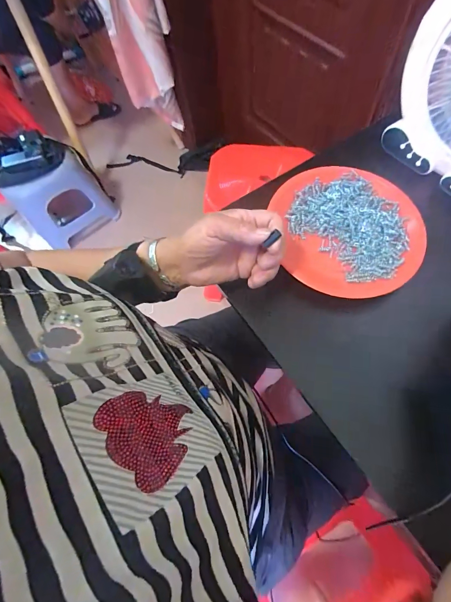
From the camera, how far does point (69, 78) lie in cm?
143.5

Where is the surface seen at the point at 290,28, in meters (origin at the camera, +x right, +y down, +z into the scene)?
(0.196, -0.804, 0.821)

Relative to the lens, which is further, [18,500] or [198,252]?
[198,252]

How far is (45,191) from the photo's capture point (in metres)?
1.17

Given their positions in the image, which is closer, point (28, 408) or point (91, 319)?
point (28, 408)

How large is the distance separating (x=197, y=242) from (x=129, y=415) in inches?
6.20

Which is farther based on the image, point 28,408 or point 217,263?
point 217,263

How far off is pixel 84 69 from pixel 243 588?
7.775 feet

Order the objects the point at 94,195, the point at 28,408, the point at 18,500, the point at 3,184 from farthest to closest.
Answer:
the point at 94,195 > the point at 3,184 > the point at 28,408 > the point at 18,500

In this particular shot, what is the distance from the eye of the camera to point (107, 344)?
0.24 metres

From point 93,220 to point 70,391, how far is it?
1.28m

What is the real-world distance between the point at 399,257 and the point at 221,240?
223 millimetres

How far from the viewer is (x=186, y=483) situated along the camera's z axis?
0.633 feet

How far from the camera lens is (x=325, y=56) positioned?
80.6cm

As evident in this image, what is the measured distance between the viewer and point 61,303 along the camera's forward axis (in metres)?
0.24

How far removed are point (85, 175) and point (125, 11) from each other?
0.55 metres

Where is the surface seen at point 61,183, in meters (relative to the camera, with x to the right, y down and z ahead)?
(-0.585, -0.436, 1.156)

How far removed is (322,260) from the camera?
368 mm

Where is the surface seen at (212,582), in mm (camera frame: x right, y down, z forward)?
(-4, 148, 170)

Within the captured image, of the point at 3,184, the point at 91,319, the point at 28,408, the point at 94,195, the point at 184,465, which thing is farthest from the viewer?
the point at 94,195

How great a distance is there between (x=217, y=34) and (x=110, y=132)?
86.7cm

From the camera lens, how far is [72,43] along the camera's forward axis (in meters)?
1.65

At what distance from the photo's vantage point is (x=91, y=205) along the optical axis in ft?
4.13
